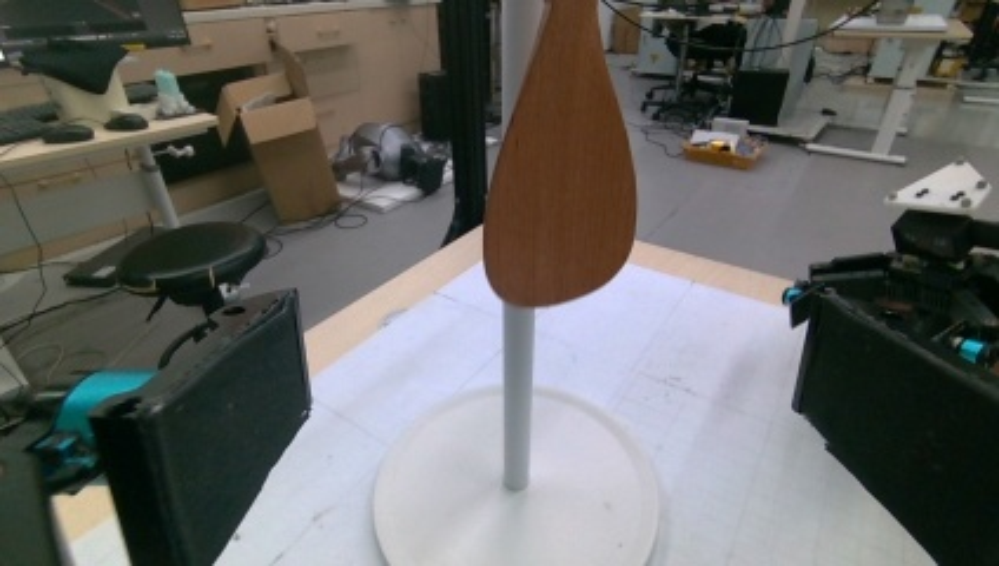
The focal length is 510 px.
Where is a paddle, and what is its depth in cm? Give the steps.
Location: (559, 206)
Opposite edges: (500, 153), (630, 153)
Size in pixels = 630 - 500 = 130 px
Real size ~ 5.3 cm
Depth = focal length * real size / size in pixels = 510 * 5.3 / 130 = 20.8 cm
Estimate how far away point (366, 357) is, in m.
0.526
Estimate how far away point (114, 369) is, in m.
1.486
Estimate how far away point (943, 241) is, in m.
0.353
